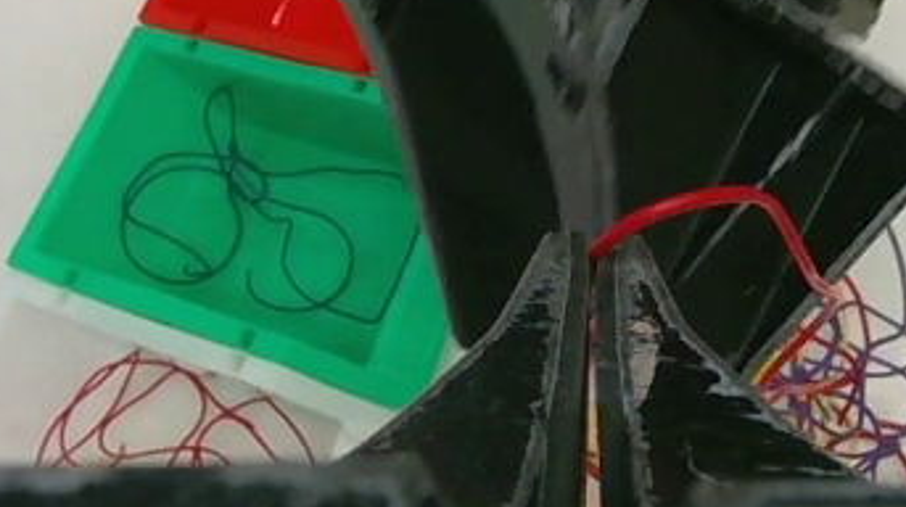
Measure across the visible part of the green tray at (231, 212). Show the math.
Actual size ≈ 11.9 cm
Edges: (213, 340), (312, 69)
Apparent size = √((312 - 213)² + (340 - 69)²) = 289 px
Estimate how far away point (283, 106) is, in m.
0.521
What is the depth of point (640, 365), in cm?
9.8
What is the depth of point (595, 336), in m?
0.109
